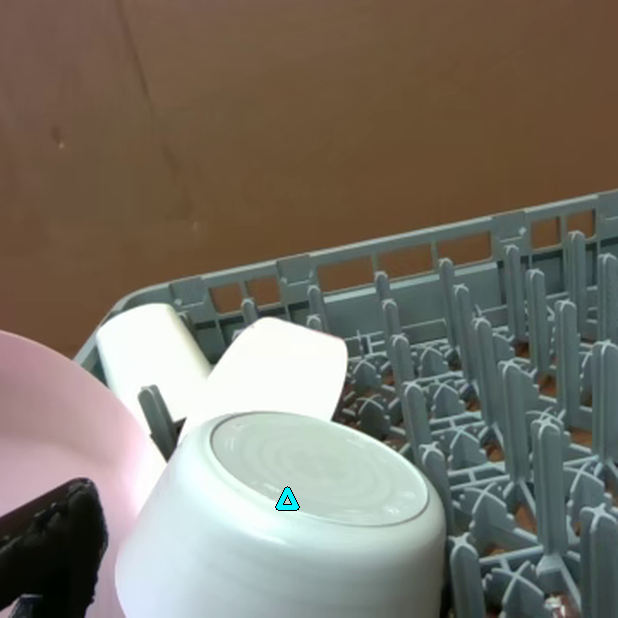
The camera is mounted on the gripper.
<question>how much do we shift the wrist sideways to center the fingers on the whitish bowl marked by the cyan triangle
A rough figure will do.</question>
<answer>About 25 millimeters to the left, I think.</answer>
